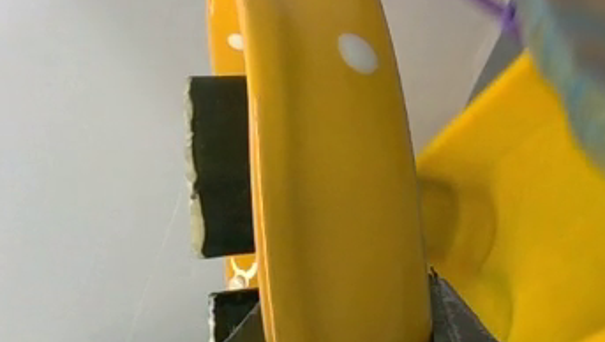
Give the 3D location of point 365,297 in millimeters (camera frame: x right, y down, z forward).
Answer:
(9, 17, 104)

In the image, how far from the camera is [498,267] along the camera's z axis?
637 millimetres

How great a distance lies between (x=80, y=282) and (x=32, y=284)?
4.3 cm

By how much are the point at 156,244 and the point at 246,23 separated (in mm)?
656

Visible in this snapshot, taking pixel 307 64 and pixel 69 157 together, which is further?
pixel 69 157

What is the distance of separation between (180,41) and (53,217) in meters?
0.20

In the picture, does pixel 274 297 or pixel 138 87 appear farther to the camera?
pixel 138 87

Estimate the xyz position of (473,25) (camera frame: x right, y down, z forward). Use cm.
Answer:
(16.5, -13.9, 72.6)

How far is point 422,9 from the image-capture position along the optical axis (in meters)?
0.71

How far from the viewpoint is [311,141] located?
11.0 centimetres

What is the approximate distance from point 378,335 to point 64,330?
72.3cm

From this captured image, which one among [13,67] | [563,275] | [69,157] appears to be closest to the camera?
[563,275]

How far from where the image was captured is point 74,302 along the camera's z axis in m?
0.76

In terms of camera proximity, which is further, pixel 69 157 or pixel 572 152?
pixel 69 157

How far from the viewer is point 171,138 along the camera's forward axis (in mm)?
710

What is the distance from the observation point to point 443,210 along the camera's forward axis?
64.6 centimetres

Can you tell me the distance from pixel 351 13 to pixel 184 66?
22.71 inches

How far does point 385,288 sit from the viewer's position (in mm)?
106

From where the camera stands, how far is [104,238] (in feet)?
2.42

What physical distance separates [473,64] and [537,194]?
0.18m

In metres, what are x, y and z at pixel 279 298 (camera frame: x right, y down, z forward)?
(-0.003, 0.017, 0.102)

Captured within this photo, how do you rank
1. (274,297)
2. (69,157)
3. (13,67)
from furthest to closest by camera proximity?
1. (69,157)
2. (13,67)
3. (274,297)

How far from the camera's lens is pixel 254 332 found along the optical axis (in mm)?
111
